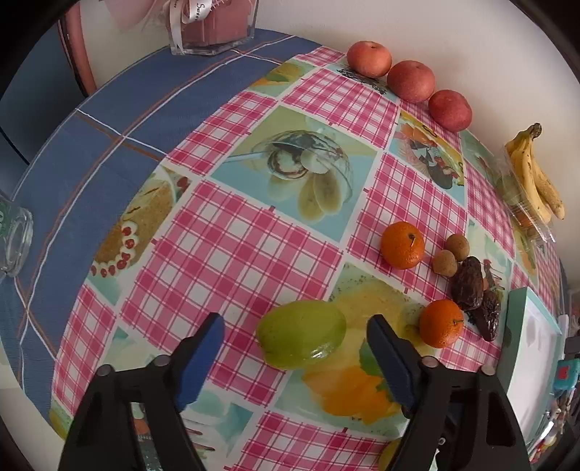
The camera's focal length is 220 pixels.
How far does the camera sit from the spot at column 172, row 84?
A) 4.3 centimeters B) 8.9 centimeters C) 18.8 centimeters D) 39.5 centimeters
C)
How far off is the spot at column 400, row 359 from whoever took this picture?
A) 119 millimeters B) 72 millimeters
B)
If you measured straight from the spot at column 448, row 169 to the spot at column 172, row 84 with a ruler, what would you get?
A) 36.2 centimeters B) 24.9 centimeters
A)
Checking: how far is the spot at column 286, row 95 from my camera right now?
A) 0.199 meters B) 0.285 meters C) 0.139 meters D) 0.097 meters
A)
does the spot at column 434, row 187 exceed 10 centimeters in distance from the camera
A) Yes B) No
A)
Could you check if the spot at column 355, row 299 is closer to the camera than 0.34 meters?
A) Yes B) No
A)
